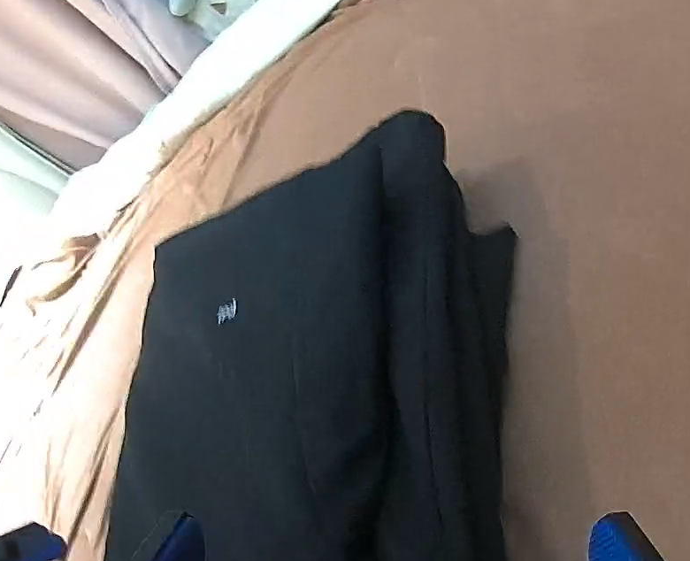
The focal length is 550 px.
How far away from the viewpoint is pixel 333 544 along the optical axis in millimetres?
181

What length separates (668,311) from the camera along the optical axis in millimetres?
177

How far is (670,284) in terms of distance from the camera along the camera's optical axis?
0.181 m

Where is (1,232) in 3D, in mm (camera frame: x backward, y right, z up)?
(-1600, -1160, 205)

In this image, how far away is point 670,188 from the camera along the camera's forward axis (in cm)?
20.3

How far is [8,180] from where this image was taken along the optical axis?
1.579 metres

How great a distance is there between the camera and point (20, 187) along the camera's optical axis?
159.5cm

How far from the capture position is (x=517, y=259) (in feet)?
0.797

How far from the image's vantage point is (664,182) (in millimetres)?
207

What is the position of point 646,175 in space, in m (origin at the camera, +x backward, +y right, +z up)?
(-0.216, 0.132, 0.051)

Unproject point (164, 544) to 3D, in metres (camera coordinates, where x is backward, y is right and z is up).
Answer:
(-0.091, -0.035, -0.048)

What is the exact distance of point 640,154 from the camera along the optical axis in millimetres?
225
